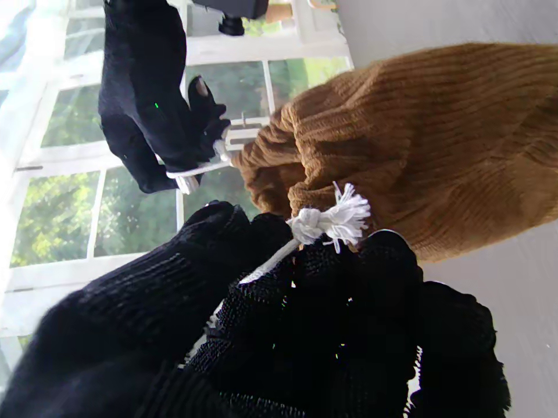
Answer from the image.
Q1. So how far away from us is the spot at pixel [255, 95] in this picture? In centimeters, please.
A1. 71.2

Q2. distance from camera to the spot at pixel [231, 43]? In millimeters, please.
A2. 791

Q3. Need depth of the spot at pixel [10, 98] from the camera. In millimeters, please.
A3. 746

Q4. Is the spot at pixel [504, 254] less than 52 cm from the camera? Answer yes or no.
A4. yes

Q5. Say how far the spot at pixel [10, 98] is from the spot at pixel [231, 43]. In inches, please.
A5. 21.6

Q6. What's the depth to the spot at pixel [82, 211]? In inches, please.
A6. 23.8

